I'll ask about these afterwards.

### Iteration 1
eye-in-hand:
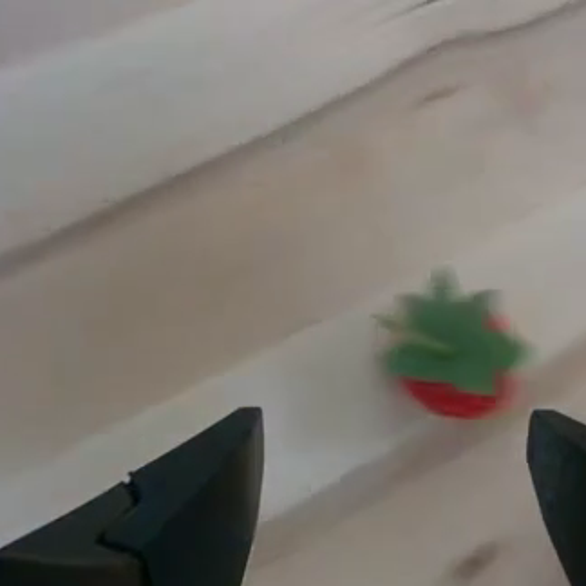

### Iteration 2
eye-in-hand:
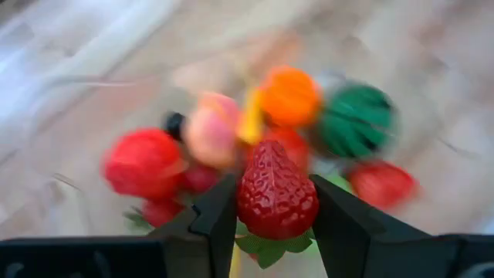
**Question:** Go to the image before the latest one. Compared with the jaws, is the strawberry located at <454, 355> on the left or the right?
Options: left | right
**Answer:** right

